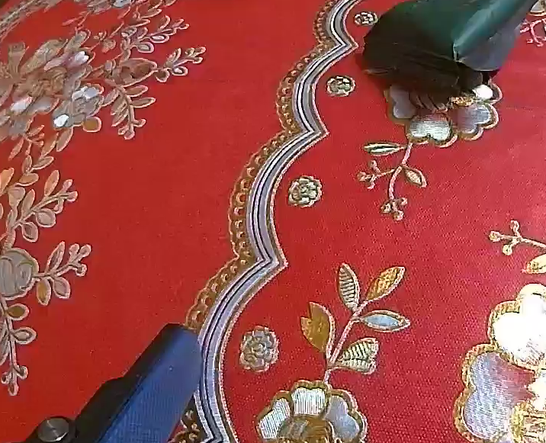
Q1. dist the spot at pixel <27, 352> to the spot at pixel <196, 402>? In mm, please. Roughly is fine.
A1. 65

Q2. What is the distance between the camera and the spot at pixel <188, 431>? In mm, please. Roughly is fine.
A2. 113

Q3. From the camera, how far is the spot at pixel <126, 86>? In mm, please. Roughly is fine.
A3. 199

